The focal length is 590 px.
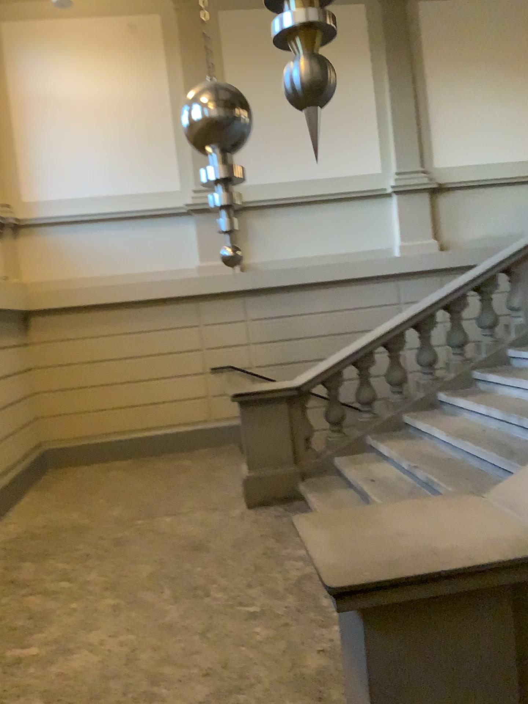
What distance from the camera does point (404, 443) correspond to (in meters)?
4.84

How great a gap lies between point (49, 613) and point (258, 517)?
1.72 meters

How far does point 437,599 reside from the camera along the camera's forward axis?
4.84 feet

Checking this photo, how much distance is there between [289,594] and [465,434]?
1.81 m

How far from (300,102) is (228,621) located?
2582 millimetres

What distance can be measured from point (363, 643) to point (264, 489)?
3392 mm

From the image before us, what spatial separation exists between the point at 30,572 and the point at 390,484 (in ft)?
8.34

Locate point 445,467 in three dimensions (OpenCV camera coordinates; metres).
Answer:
(1.21, 0.82, 3.90)

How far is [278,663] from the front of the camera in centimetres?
266

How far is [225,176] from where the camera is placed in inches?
186

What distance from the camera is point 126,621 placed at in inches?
126

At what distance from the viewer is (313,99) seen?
5.23 feet

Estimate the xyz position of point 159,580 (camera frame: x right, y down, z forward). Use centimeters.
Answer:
(-64, 147, 366)

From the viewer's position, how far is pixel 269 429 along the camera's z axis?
195 inches

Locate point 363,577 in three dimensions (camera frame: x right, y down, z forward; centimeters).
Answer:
(23, 54, 137)

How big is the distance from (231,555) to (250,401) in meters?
1.38

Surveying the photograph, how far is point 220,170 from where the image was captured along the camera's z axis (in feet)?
15.4

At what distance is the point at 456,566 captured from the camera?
1413 millimetres
